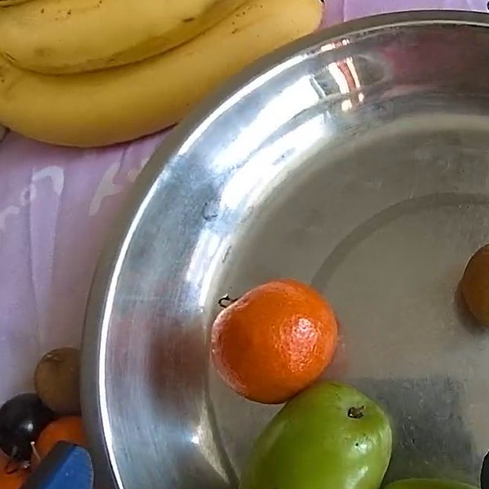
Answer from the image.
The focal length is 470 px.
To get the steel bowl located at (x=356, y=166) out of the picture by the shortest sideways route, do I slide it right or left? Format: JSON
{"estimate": "right"}
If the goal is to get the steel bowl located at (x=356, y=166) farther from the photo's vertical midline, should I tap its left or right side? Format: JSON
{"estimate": "left"}
